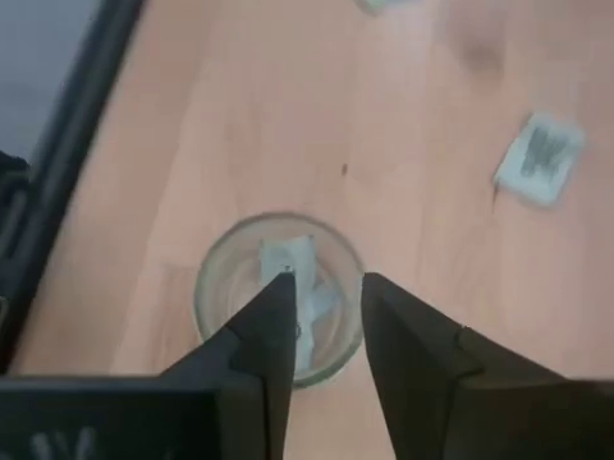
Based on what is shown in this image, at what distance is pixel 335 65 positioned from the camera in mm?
251

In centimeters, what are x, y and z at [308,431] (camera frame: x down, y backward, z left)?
(9.2, -18.8, -0.1)

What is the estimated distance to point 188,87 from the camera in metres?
0.24

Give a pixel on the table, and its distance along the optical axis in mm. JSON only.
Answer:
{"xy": [436, 243], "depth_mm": 223}

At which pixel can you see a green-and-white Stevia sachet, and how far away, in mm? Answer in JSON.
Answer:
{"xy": [289, 256], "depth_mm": 167}

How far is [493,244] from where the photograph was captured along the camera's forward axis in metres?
0.23

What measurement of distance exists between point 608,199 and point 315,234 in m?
0.18

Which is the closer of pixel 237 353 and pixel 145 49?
pixel 237 353

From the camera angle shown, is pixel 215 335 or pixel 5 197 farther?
pixel 5 197

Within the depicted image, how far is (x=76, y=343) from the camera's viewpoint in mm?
188

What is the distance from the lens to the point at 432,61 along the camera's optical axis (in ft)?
0.85

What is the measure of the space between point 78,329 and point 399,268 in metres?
0.16

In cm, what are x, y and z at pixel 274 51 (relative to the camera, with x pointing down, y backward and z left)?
(-10.8, -25.0, 2.0)

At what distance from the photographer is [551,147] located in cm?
24.7

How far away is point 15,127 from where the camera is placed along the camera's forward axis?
0.23 metres

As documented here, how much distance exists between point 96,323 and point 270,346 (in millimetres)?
153

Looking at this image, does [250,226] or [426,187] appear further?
[426,187]

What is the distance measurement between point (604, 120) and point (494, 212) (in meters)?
0.10

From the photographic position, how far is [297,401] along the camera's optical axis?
191 millimetres
